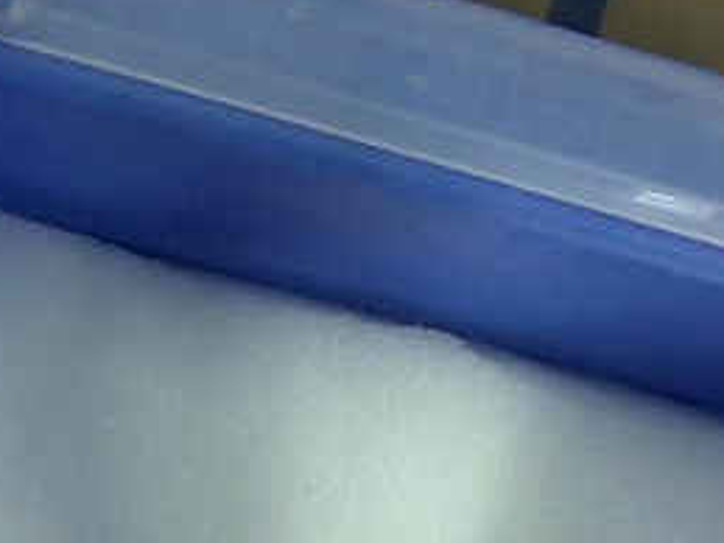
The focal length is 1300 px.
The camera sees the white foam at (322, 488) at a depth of 0.215 metres.
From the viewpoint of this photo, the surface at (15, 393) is 0.208 metres away.
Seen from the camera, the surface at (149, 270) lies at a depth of 0.211 metres.
